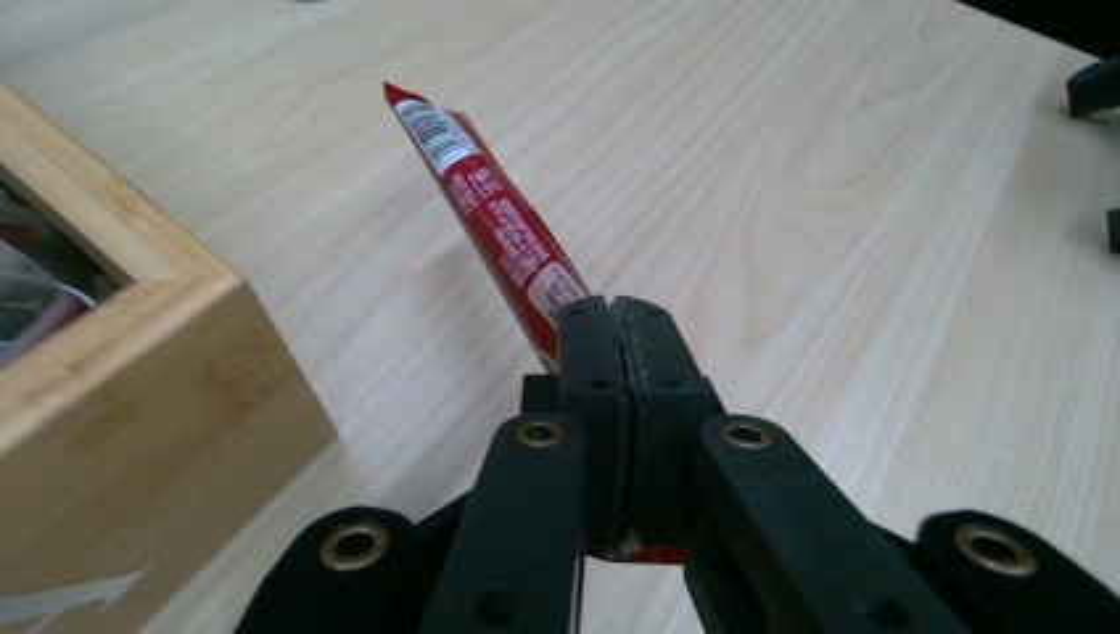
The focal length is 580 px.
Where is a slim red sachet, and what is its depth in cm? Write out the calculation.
Pixel: (495, 225)
Edge pixels: (467, 226), (519, 195)
Size in the image = sqrt((519 - 467)^2 + (226 - 195)^2) = 61 px
Actual size: about 1.6 cm
Distance from the camera = focal length * actual size / size in the image = 580 * 1.6 / 61 = 15.2 cm
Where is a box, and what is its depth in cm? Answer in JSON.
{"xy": [159, 357], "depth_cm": 9.5}
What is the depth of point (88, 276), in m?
0.118
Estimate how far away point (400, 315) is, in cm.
18.6
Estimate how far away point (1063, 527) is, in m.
0.168
